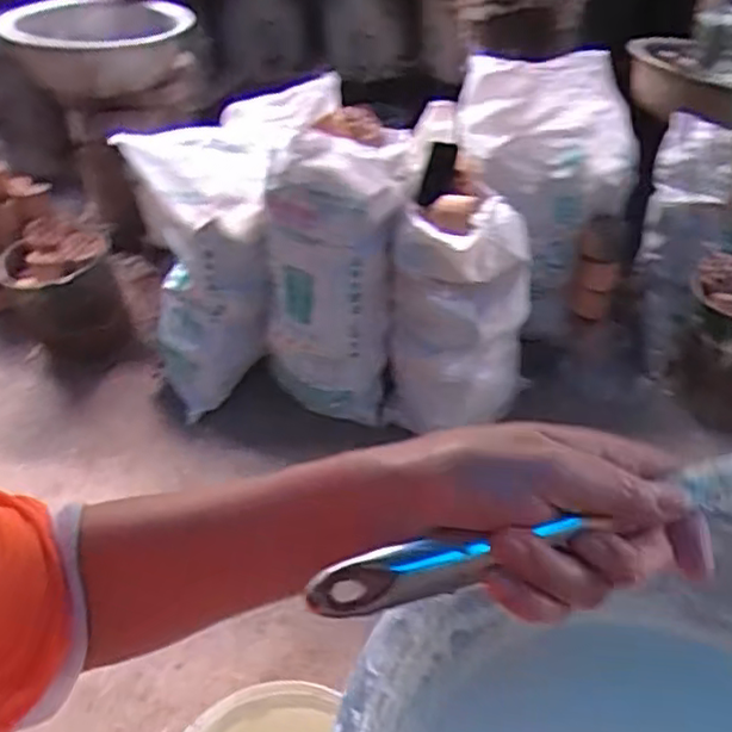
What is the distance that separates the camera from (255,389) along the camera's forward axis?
6.587 ft

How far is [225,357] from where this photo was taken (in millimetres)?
1994

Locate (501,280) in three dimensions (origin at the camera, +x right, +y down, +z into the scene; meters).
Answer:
(0.286, -0.180, 1.611)

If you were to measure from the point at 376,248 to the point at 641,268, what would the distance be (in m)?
0.913

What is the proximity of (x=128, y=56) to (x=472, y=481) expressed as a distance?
234.6 cm

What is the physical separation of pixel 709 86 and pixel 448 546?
188.7 centimetres

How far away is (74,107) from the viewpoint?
2453 mm

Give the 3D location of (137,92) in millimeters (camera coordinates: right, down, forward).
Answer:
(-703, -843, 2346)

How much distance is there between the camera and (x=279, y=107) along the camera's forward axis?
1842 mm

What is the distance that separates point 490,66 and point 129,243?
1567 millimetres

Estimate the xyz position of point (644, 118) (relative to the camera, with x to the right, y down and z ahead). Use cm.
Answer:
(71.8, -63.8, 196.4)

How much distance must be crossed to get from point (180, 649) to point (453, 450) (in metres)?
1.366

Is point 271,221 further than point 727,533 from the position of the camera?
Yes

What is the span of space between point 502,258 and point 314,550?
4.341 ft

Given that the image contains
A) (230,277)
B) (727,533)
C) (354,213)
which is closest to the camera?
(727,533)

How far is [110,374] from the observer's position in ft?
7.150

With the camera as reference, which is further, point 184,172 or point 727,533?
point 184,172

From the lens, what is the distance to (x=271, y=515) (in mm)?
332

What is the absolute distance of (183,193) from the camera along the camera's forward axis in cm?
175.7

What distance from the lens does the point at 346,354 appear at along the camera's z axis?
186.4 centimetres

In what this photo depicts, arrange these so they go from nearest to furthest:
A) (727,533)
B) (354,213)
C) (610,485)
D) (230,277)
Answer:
(610,485), (727,533), (354,213), (230,277)

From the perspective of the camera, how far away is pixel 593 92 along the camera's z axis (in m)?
1.733

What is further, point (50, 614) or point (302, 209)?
point (302, 209)
